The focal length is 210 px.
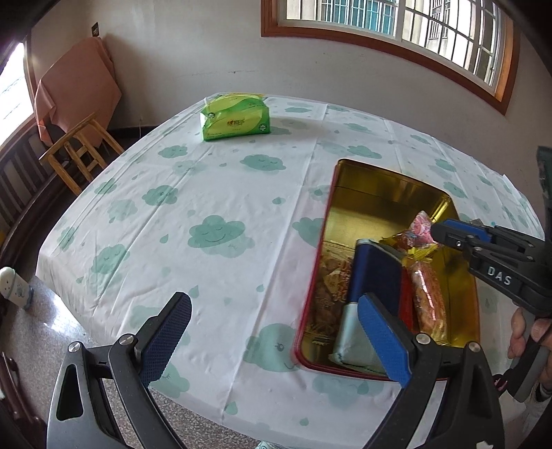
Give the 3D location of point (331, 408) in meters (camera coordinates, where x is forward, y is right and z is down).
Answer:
(0.130, 0.048, 0.146)

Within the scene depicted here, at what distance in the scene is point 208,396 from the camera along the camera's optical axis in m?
0.135

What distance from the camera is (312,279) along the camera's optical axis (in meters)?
0.152

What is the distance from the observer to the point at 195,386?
0.140 metres

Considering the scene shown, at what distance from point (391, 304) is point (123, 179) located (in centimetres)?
44.3

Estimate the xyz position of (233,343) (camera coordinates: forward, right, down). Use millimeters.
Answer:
(167, -36, 95)

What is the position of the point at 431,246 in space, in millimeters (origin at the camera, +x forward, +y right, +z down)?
(191, 175, 13)

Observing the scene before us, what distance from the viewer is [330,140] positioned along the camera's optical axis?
37.8cm

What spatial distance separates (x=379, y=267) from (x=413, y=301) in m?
0.059

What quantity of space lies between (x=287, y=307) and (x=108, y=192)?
356mm

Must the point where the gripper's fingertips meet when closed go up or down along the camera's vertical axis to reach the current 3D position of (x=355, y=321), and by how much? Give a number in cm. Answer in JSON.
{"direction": "down", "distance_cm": 2.9}

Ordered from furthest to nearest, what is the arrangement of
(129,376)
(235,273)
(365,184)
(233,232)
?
(365,184) → (233,232) → (235,273) → (129,376)

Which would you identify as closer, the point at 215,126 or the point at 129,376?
the point at 129,376

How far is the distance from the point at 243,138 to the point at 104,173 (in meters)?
0.310

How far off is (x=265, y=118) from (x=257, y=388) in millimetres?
408

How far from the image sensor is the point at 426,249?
0.189 metres

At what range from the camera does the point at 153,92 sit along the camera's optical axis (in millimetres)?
1278

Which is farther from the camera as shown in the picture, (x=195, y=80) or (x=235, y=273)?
(x=195, y=80)

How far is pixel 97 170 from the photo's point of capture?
928mm

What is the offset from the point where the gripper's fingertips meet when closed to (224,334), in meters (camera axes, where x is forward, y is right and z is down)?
(0.041, -0.044, 0.054)

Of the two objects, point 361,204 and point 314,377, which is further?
point 361,204

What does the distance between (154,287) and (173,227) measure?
3.19 inches

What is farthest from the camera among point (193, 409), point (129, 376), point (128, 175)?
point (128, 175)

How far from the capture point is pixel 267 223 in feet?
0.815

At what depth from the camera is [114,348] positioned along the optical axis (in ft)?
0.183

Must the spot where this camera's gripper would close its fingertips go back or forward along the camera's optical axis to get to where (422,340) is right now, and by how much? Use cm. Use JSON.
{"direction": "back", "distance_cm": 6.8}

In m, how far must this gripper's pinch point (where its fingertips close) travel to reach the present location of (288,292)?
0.071
